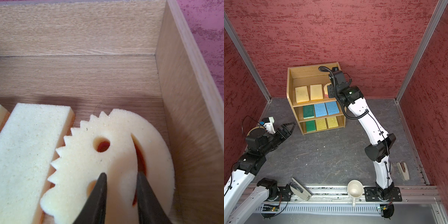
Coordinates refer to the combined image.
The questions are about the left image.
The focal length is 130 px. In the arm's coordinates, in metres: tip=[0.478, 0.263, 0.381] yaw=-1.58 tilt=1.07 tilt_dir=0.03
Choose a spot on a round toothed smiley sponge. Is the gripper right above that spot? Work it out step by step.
Round toothed smiley sponge: at (90, 155)
Where the gripper would land: (118, 180)
Gap right in the picture ≈ -0.023 m
Gap up in the picture ≈ 0.018 m
Picture right, in the arm's axes = (cos(yaw), sin(yaw)) = (cos(-1.58), sin(-1.58)) = (-0.009, -1.000)
Picture up, in the arm's axes = (-sin(yaw), cos(yaw)) = (1.000, -0.009)
Move = gap right × picture right + gap up × picture up = -0.023 × (-0.009, -1.000) + 0.018 × (1.000, -0.009) = (0.018, 0.023) m
New position = tip + move = (0.478, 0.263) + (0.018, 0.023) = (0.496, 0.286) m
Length of the move = √(0.018² + 0.023²) = 0.029 m
Lined up (within 0.02 m)? 0.029 ≥ 0.02, so no
